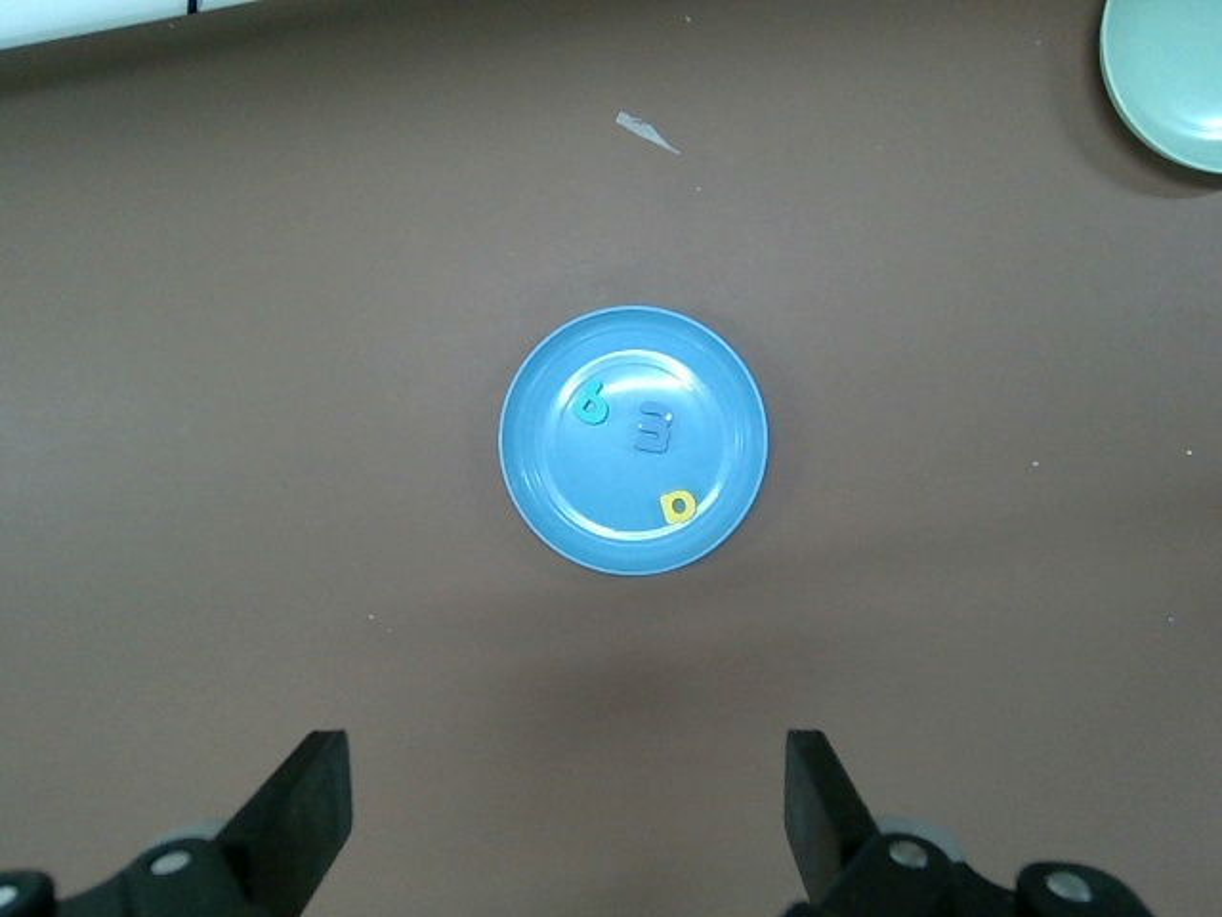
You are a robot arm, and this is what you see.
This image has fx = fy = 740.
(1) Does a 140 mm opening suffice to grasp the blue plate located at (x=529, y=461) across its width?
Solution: No
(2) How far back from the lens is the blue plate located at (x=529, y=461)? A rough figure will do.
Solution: 56 cm
